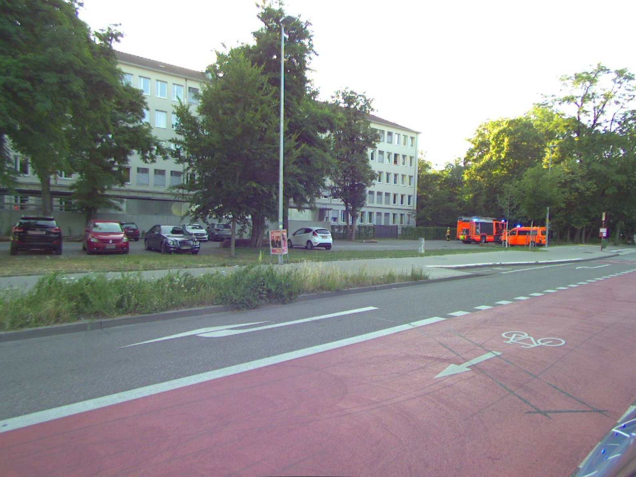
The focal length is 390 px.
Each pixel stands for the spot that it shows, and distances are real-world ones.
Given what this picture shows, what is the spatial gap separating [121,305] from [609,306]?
9674 mm

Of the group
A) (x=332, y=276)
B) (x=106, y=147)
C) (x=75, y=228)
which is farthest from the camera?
(x=75, y=228)

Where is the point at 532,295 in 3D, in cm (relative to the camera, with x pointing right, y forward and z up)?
(520, 973, -134)

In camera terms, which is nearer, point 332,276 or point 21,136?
point 332,276

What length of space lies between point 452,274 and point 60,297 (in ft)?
37.4

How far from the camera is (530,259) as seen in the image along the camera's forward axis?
70.8 feet

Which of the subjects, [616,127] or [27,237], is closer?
[27,237]

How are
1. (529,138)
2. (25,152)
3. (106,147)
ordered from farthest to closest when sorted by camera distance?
(529,138), (106,147), (25,152)

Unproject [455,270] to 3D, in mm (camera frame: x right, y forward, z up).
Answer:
(5135, 14868, -1149)

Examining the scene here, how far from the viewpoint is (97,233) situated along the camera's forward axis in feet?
59.0

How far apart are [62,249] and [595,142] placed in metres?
57.4

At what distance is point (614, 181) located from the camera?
45.8 m

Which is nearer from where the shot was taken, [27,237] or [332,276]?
[332,276]

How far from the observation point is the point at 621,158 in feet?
153

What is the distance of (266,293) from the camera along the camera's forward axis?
8391mm

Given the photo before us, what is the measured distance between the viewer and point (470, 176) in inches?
2999

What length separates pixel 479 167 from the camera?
61087 millimetres

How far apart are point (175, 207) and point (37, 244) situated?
20284 mm

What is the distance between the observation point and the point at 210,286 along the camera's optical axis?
26.7 ft

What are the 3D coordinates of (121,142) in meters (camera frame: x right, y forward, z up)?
(-14.63, 28.90, 6.83)

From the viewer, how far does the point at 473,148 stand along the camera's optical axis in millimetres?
70996

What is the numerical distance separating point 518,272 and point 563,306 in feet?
25.4

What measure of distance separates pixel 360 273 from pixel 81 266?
7.95 metres
